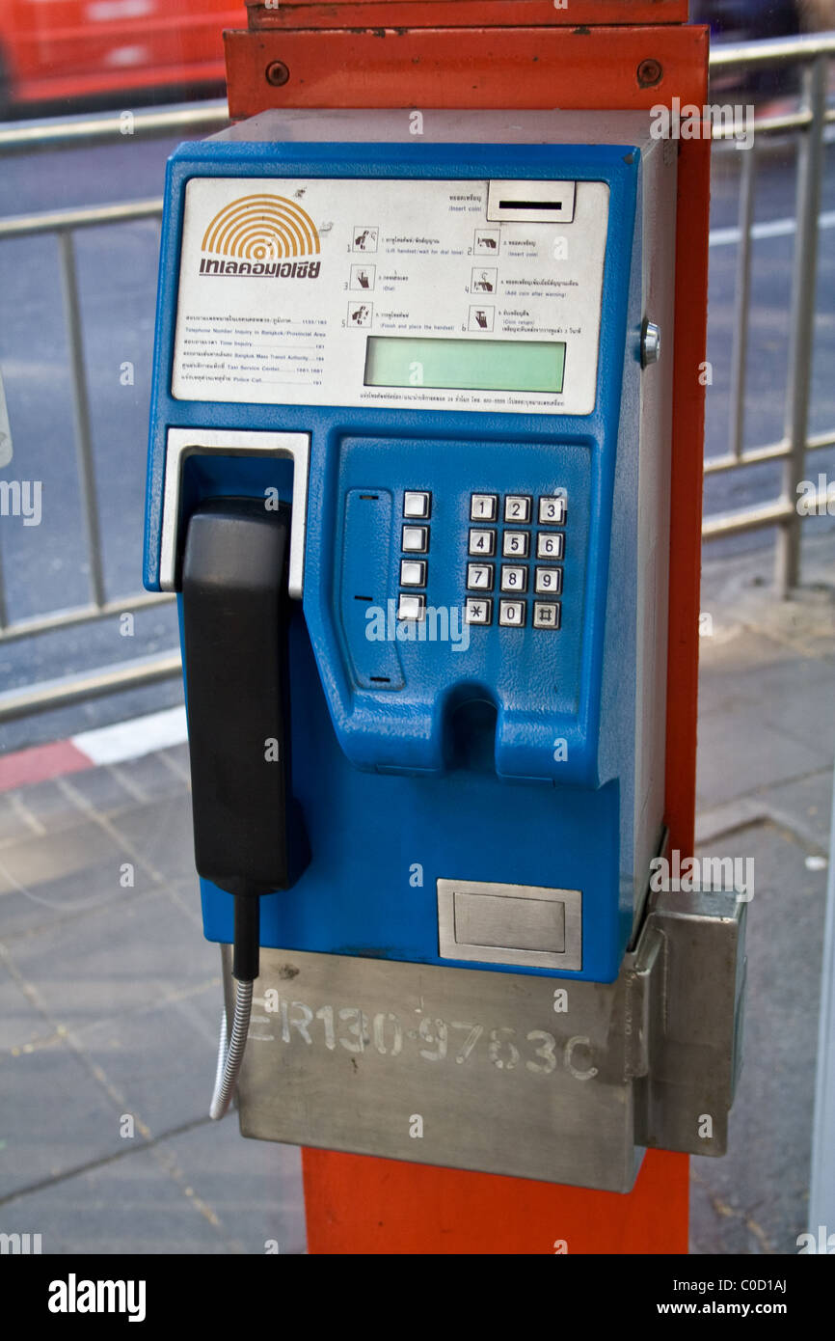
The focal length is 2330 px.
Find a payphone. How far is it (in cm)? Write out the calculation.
Location: (435, 635)
Opposite edges: (378, 112), (491, 1165)
Size in the image = sqrt((491 - 378)^2 + (1165 - 112)^2) = 1059 px
Actual size ≈ 57.0 cm
Distance from the camera = focal length * actual size / size in the image = 2330 * 57.0 / 1059 = 125.4 cm
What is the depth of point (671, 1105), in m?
1.43
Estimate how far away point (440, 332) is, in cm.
122.4
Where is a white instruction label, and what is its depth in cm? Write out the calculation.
Location: (389, 294)
Opposite edges: (179, 289), (598, 302)
Size in the image = sqrt((598 - 179)^2 + (302 - 289)^2) = 419 px
Actual size ≈ 22.1 cm
Distance from the camera = focal length * actual size / size in the image = 2330 * 22.1 / 419 = 122.9 cm
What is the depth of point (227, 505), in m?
1.26
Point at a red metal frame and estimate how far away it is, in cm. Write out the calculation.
Location: (466, 69)
Opposite edges: (228, 69), (698, 62)
Size in the image = sqrt((698 - 228)^2 + (69 - 62)^2) = 470 px
Actual size ≈ 26.8 cm
Distance from the camera = focal length * actual size / size in the image = 2330 * 26.8 / 470 = 132.9 cm
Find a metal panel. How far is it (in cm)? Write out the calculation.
Location: (505, 1055)
Opposite edges: (244, 1072), (735, 1039)
Size in the image = sqrt((735 - 244)^2 + (1072 - 1039)^2) = 492 px
Actual size ≈ 29.9 cm
Distance from the camera = focal length * actual size / size in the image = 2330 * 29.9 / 492 = 141.6 cm
